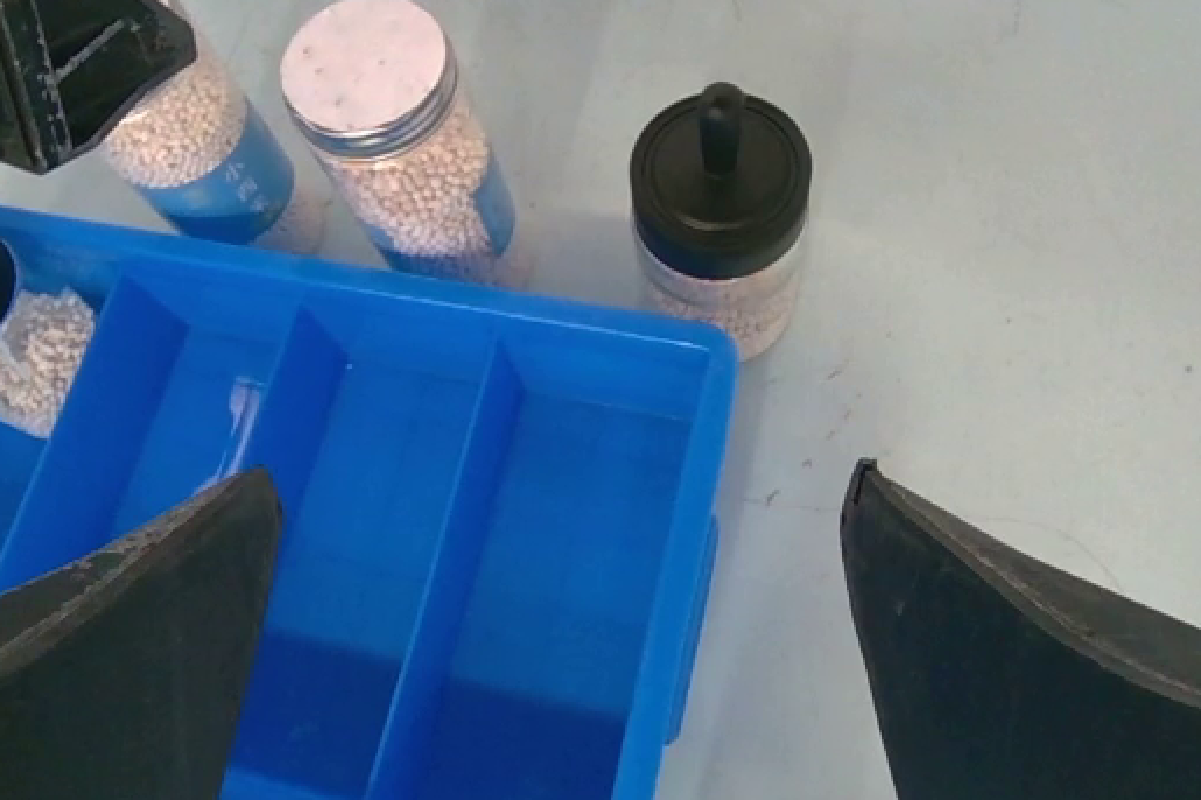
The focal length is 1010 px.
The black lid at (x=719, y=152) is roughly 2.3 inches across.
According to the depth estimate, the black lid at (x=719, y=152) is 12.7 inches from the camera.
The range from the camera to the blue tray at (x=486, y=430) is 15.2 inches.
